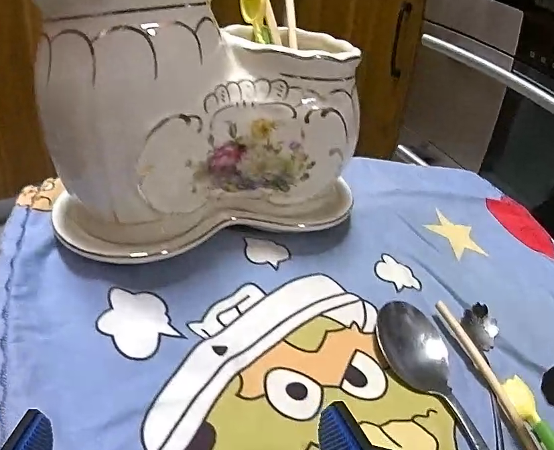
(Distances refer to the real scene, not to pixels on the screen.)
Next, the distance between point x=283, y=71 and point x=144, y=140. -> roughly 7.5 centimeters
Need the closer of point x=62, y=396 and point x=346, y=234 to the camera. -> point x=62, y=396
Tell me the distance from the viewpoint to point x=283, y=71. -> roughly 18.9 centimeters
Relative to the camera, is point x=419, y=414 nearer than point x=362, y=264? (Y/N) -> Y
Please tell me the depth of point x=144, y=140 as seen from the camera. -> roughly 16.3 centimeters
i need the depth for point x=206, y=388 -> roughly 16.2 centimeters
